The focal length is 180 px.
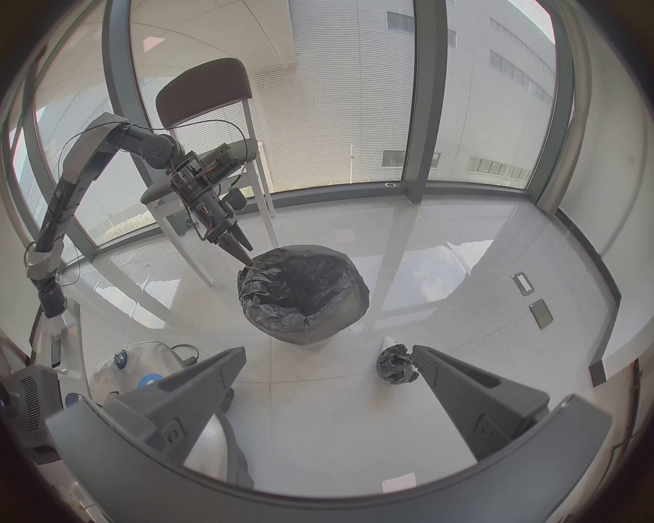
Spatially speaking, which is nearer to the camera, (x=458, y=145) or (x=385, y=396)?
(x=385, y=396)

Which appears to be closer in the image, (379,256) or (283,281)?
(283,281)

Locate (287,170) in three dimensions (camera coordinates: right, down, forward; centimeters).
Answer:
(-22.0, -52.0, 92.7)

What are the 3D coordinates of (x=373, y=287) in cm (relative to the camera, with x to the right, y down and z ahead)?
(16.9, 9.2, 62.2)

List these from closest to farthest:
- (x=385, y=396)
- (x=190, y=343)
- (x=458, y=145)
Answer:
(x=385, y=396)
(x=190, y=343)
(x=458, y=145)

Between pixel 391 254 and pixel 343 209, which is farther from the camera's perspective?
pixel 343 209

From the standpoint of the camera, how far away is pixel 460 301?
1.779ft

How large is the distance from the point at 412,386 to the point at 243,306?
48.7 centimetres

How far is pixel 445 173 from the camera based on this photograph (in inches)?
38.32

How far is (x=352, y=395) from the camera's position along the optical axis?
0.401m

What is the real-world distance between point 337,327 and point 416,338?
31.2cm

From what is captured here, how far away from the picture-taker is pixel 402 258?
694 millimetres

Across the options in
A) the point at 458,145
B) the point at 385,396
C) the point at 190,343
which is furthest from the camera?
the point at 458,145

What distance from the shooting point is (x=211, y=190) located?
0.269m

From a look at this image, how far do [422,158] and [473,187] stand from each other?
606 mm

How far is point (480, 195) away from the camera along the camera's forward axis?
1024 mm

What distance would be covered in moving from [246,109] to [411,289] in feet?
3.190

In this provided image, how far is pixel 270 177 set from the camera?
3.101 ft

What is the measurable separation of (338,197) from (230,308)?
0.804 metres

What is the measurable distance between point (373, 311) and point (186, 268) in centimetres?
89.5

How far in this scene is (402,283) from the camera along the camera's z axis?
61.8cm

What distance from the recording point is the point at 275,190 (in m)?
1.004

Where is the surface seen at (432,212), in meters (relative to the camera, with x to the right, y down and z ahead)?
(0.604, -0.281, 0.893)
